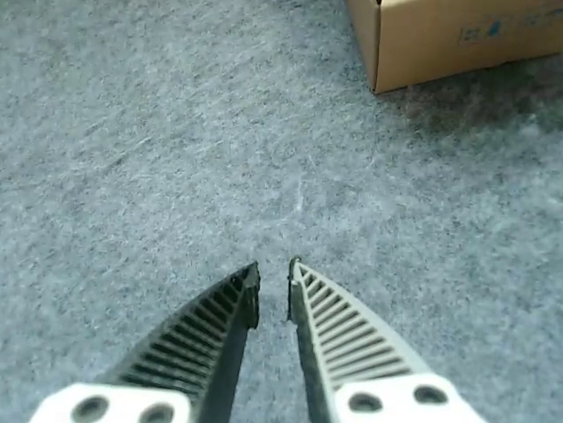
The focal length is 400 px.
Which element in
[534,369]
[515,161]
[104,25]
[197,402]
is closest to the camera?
[197,402]

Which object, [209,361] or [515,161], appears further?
[515,161]

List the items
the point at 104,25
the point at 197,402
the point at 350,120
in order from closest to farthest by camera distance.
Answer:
the point at 197,402
the point at 350,120
the point at 104,25

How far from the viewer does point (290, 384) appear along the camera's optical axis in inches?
5.99

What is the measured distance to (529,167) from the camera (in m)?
0.163

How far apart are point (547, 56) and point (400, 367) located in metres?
0.166

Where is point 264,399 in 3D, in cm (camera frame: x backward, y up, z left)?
(-15.2, -7.1, 0.6)

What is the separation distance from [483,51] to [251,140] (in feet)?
0.352

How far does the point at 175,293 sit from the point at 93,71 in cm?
13.8

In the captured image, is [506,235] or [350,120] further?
[350,120]

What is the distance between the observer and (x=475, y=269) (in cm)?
15.3

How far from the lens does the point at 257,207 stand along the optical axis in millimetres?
179

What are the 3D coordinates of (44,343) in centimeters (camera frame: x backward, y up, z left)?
(-17.6, -5.8, 10.3)

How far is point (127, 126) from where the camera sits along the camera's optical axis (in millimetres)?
208

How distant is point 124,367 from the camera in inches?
3.35

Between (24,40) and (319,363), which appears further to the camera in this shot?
(24,40)

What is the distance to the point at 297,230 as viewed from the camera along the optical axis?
17.2 cm

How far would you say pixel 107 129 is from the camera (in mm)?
209

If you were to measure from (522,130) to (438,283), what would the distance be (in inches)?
2.96

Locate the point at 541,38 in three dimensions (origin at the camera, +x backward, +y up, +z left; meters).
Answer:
(-0.167, 0.072, -0.108)

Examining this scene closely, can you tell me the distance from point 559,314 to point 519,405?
35 millimetres

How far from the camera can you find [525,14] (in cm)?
15.2

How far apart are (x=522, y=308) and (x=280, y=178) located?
0.107 m
